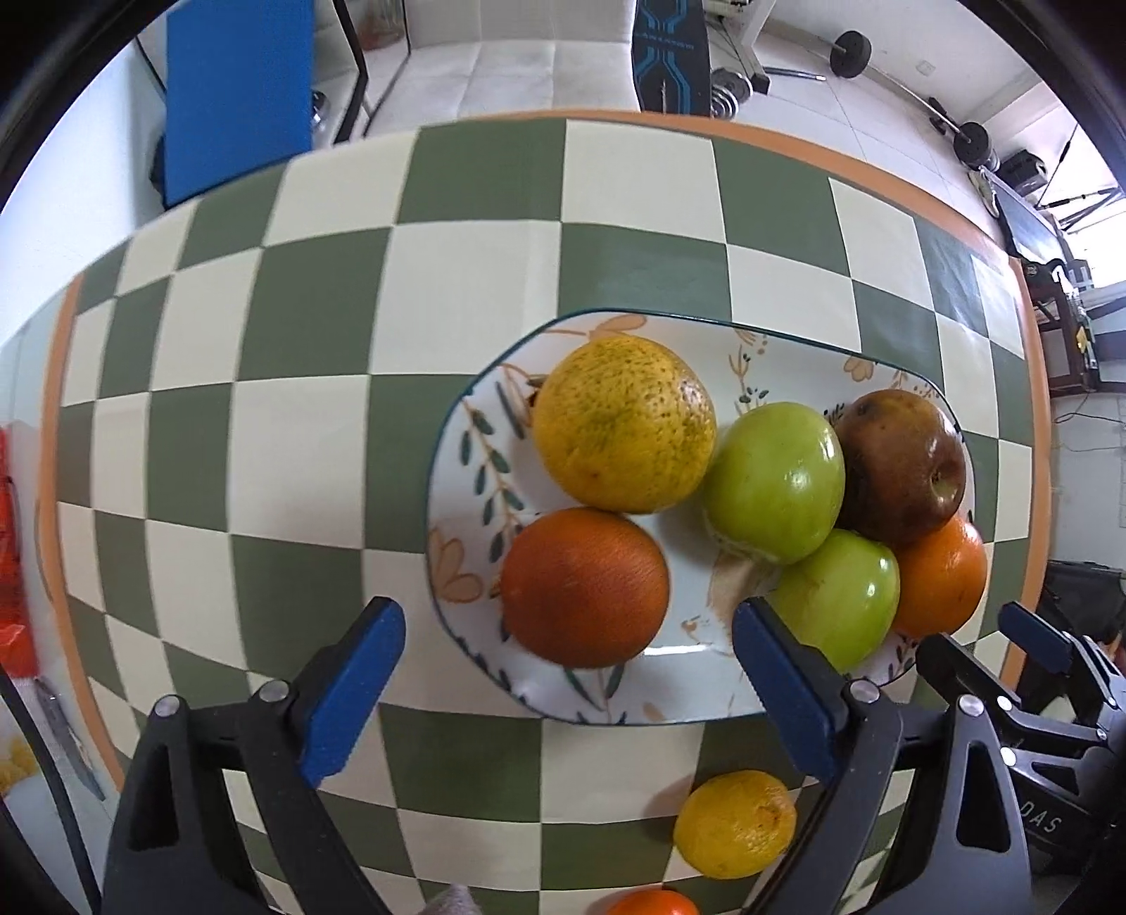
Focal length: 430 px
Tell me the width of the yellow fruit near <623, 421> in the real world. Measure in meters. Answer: around 0.055 meters
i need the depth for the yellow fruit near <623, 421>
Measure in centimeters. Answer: around 11.4 centimeters
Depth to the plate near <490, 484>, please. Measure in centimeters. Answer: around 16.1 centimeters
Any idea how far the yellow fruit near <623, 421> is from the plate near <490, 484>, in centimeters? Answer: around 6.6 centimeters
